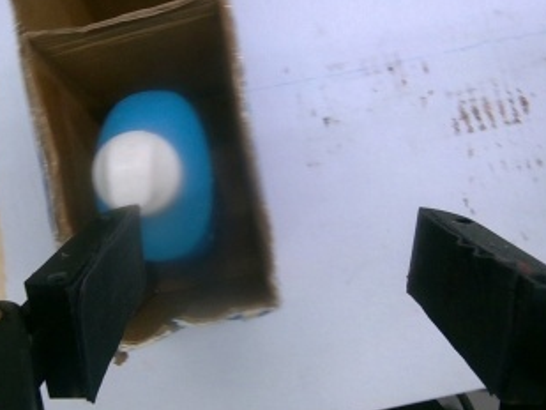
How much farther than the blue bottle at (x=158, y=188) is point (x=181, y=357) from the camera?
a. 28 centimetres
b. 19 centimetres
b
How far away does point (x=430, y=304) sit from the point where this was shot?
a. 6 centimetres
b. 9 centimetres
b
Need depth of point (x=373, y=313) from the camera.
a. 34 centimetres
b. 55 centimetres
a
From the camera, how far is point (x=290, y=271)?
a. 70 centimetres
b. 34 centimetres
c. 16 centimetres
b
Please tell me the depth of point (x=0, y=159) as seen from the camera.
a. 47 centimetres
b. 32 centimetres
b
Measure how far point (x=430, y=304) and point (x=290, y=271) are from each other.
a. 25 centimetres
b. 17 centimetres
a
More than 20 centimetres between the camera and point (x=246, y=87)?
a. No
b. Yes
b
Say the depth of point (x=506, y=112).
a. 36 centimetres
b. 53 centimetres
a
